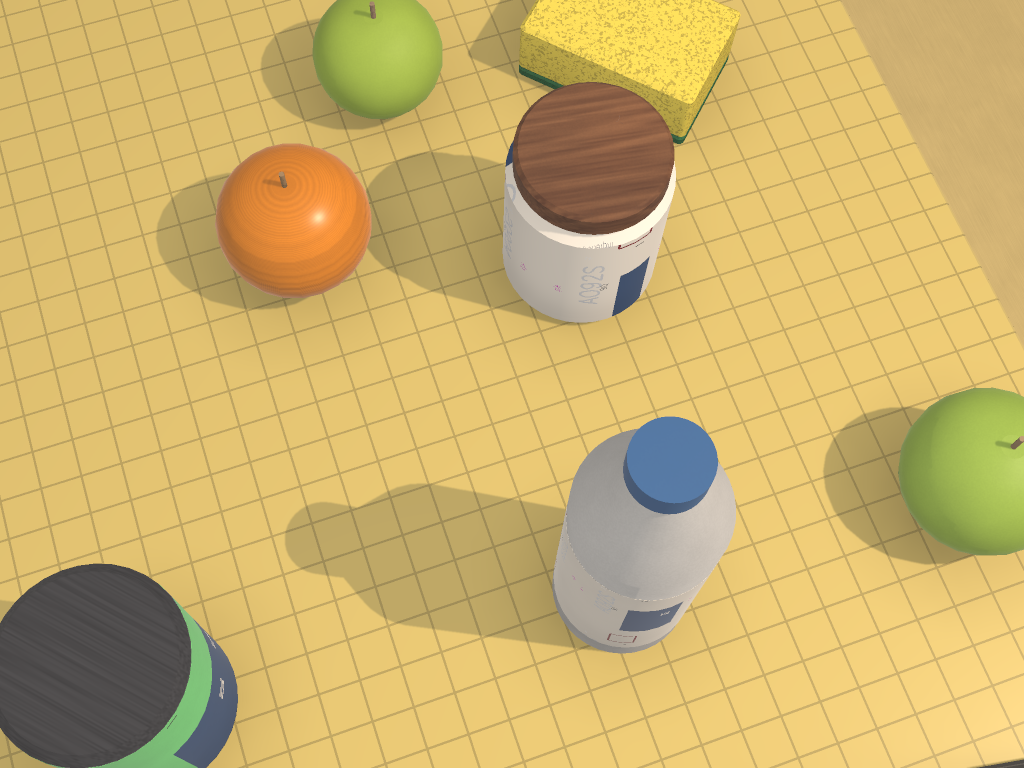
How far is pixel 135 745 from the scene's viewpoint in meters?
0.481

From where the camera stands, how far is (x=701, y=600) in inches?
24.15

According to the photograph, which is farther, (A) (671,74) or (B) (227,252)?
(A) (671,74)

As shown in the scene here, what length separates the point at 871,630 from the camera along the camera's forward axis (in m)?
0.610

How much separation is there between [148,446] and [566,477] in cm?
19.6

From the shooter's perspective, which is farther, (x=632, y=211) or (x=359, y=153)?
(x=359, y=153)

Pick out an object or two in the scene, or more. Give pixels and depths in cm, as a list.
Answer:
- jar [586, 200]: 56.9 cm
- bottle [641, 534]: 46.7 cm

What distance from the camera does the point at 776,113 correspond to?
0.709 meters

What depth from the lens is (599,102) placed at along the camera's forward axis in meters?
0.587

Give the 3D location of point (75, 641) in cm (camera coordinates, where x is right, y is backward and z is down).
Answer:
(-15.8, -49.2, 9.3)

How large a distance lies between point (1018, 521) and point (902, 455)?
5.8cm

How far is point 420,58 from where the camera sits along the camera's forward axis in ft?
2.165

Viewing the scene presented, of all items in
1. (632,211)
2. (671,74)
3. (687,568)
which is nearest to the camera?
(687,568)

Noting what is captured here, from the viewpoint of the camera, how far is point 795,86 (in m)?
0.715

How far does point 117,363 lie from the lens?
2.132 ft

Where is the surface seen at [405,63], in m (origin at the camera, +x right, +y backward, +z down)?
(-0.051, -0.656, -0.155)

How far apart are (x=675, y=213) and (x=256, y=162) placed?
0.210 m

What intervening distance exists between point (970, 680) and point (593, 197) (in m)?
0.272
